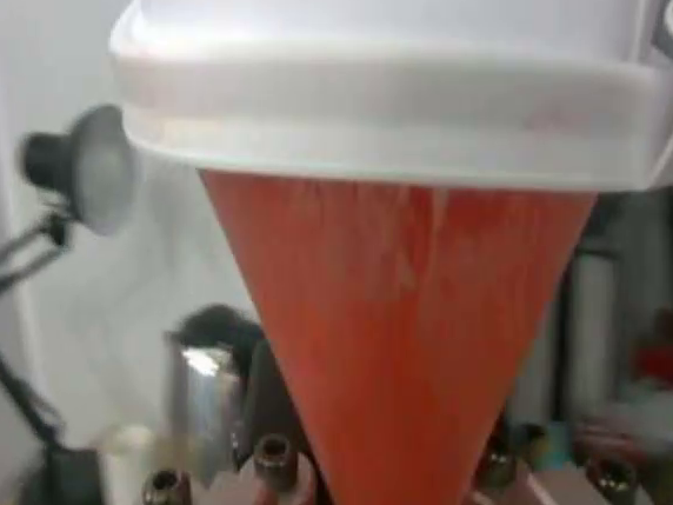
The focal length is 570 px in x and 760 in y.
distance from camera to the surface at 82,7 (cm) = 90.0
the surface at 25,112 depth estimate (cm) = 103.8
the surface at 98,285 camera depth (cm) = 102.9
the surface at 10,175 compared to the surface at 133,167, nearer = surface at 133,167
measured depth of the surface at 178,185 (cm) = 86.0
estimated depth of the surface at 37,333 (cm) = 117.4
